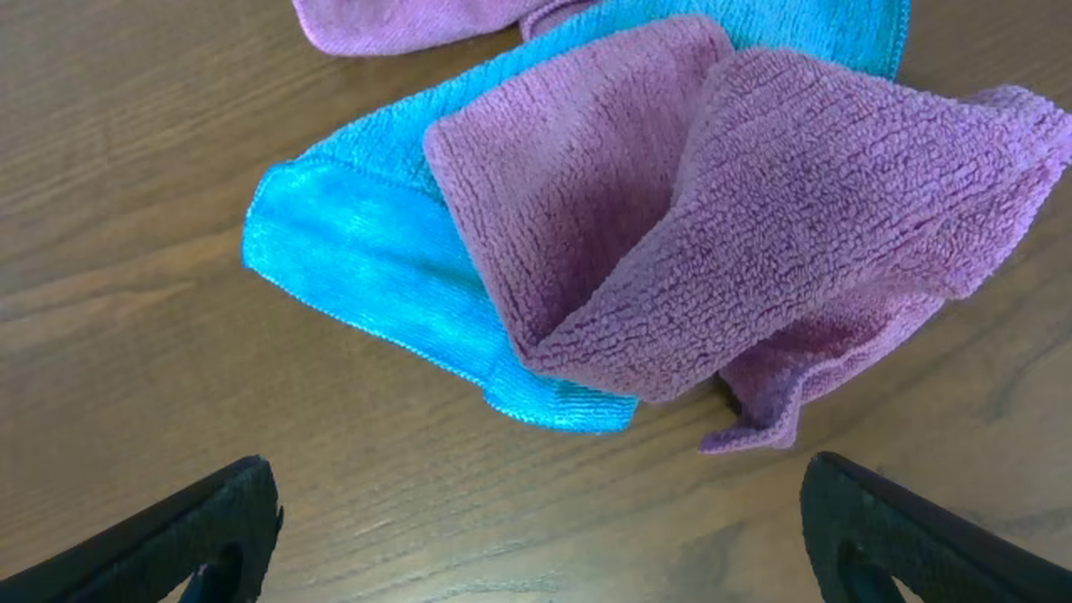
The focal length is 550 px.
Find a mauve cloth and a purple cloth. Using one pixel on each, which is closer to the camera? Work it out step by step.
Mauve cloth: at (731, 226), depth ≈ 14.4 cm
Purple cloth: at (355, 27), depth ≈ 25.1 cm
Compare the depths: 14.4 < 25.1
Closer to the camera: mauve cloth
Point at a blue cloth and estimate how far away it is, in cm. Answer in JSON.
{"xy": [352, 242], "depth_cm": 24.2}
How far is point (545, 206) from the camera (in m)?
0.189
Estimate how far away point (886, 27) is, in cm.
21.8
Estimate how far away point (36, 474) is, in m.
0.244
